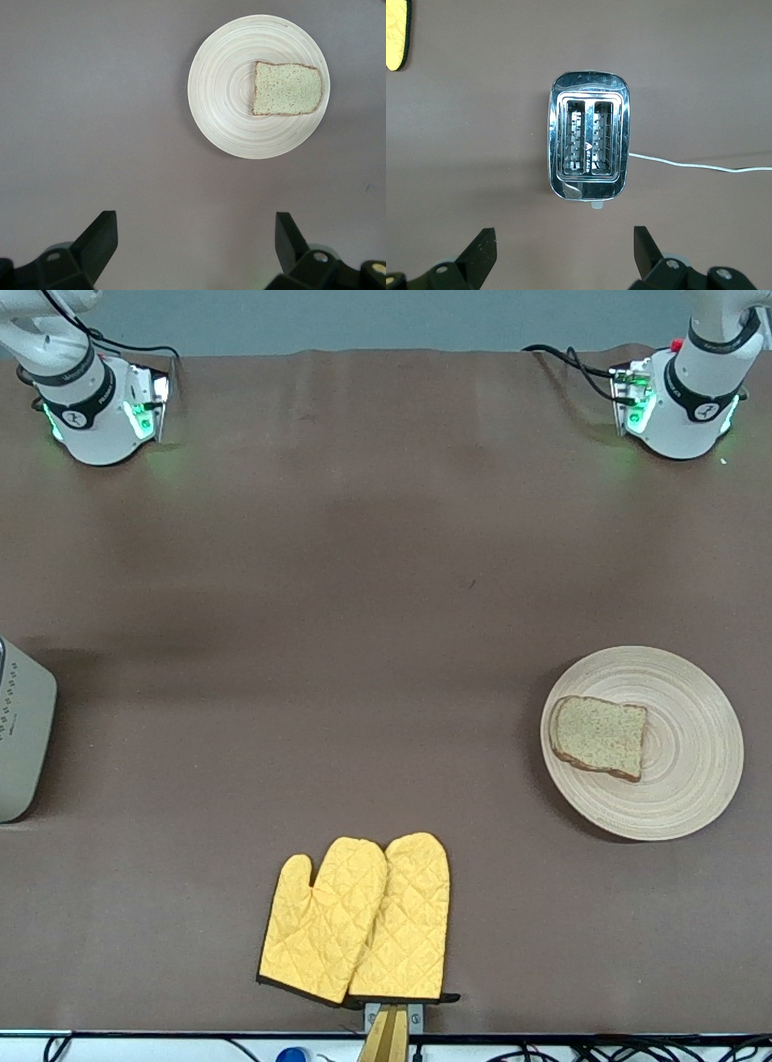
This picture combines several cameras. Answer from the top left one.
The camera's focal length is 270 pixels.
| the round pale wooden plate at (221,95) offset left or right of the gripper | Right by 2.7cm |
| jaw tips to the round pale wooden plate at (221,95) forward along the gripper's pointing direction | 43.8cm |
